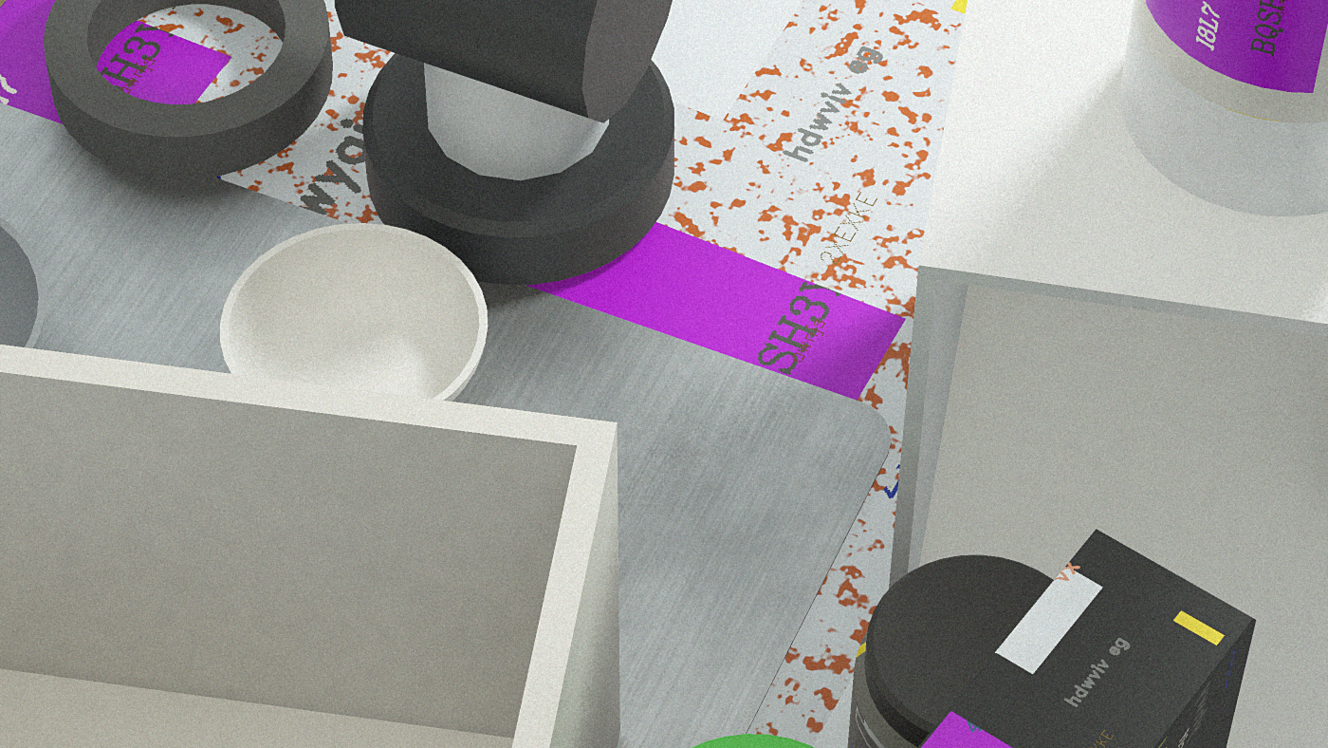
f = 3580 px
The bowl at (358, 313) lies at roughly 131 cm from the camera.
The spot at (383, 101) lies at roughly 134 cm from the camera.
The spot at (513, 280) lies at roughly 132 cm from the camera.
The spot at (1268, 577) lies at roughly 124 cm from the camera.
